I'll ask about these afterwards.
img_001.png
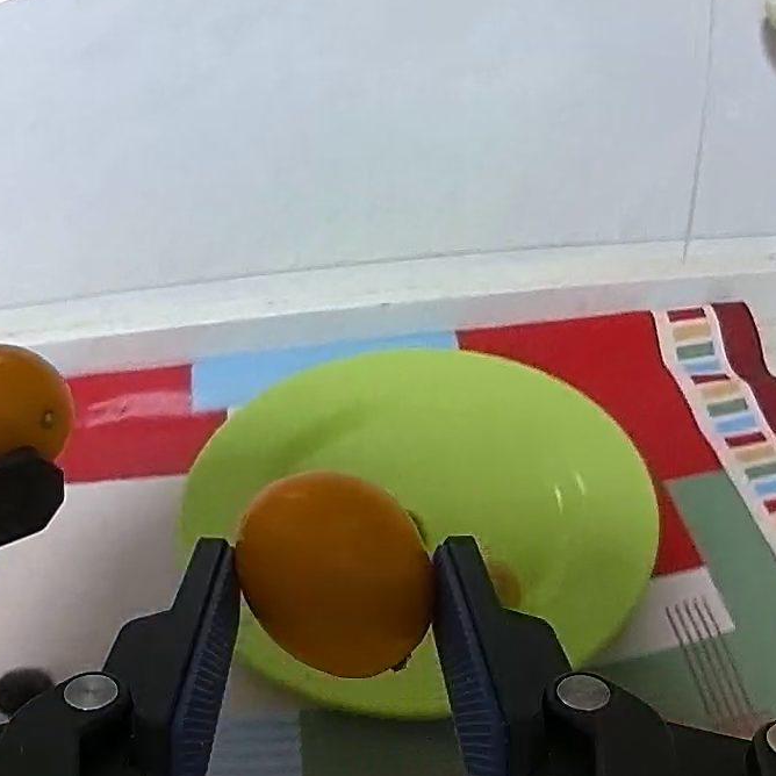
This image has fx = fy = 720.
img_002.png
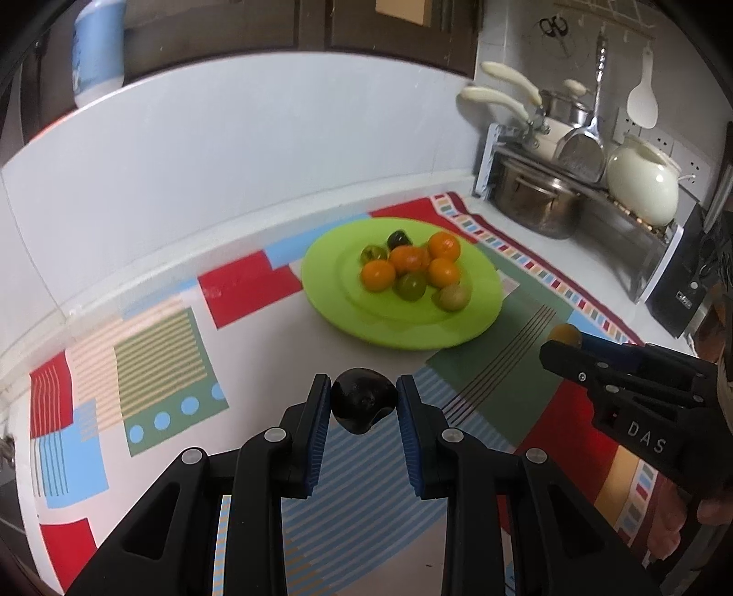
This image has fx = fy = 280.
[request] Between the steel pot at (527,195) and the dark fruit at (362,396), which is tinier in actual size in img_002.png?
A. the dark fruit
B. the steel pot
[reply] A. the dark fruit
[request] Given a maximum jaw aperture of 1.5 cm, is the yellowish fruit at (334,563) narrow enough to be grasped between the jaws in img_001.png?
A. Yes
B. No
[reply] B. No
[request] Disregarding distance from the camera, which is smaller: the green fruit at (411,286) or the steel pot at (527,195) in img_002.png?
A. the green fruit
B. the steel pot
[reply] A. the green fruit
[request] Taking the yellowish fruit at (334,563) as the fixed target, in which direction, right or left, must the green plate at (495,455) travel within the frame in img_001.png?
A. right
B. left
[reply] B. left
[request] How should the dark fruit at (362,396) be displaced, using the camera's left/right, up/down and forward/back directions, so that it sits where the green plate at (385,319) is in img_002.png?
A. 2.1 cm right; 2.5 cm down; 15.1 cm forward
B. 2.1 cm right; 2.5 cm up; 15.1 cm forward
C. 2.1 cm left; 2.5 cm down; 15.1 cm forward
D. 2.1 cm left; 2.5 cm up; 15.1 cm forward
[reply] B. 2.1 cm right; 2.5 cm up; 15.1 cm forward
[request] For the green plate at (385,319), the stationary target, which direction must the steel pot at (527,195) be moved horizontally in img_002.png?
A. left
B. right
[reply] A. left
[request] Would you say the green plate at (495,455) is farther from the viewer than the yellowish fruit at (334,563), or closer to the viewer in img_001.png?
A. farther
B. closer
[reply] A. farther
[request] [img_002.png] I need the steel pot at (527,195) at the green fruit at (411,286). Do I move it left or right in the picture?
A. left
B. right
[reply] A. left
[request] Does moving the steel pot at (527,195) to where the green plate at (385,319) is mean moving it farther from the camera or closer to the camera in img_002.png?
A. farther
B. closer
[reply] B. closer
